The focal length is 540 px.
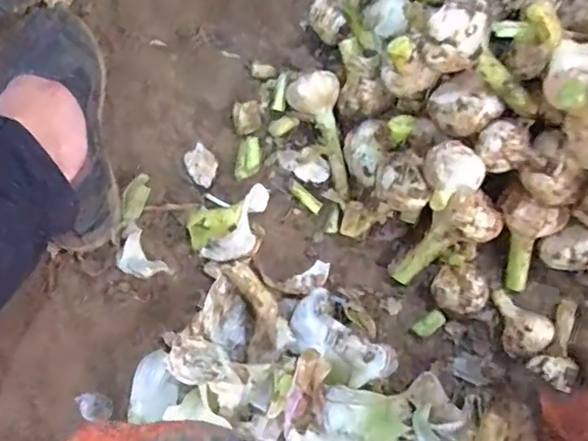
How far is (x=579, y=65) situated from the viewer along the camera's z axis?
1.214 feet

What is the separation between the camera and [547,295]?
49.6 cm

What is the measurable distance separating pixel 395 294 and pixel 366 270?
1.36 inches

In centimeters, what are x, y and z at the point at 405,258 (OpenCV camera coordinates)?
(10.2, 3.5, 49.6)

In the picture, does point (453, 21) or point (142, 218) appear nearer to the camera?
point (453, 21)

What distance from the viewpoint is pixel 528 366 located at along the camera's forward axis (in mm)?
456

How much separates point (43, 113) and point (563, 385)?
0.468 meters

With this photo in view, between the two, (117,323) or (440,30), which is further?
(117,323)

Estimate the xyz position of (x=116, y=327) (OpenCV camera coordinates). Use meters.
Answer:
(-0.162, 0.098, 0.495)

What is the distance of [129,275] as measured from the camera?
0.498 m

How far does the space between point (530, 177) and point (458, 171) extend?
6.2cm

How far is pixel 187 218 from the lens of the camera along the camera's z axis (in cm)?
49.1

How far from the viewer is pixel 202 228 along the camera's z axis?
48.6 cm

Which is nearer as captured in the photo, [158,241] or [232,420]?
[232,420]

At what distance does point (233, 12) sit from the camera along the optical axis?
0.547 meters

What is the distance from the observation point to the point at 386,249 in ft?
1.669

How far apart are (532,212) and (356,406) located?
0.710ft

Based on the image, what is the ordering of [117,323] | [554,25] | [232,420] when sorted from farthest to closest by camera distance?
[117,323] → [232,420] → [554,25]

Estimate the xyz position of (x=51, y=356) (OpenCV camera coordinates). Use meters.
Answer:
(-0.220, 0.123, 0.491)

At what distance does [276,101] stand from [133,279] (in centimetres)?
21.5

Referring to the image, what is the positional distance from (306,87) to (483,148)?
0.530 ft

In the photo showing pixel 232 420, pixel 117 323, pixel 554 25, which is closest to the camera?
pixel 554 25

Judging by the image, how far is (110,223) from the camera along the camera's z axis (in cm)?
48.2
